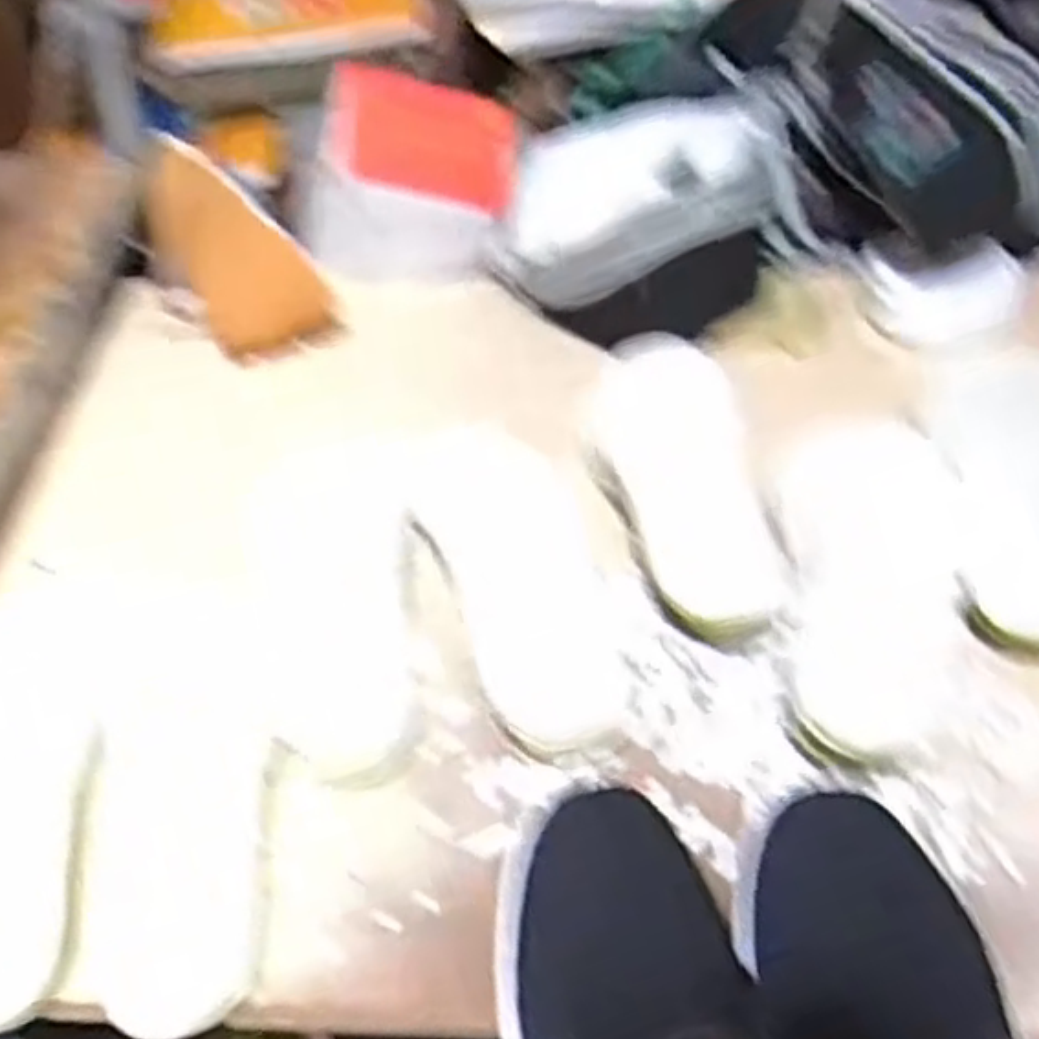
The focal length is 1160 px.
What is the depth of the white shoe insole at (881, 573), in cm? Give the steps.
Edge pixels: (863, 417), (879, 770)
Physical span ≈ 19.7 cm
Apparent span = √((879 - 863)² + (770 - 417)²) = 353 px
Distance from the camera = focal length × physical span / apparent span = 1160 × 19.7 / 353 = 64.7 cm
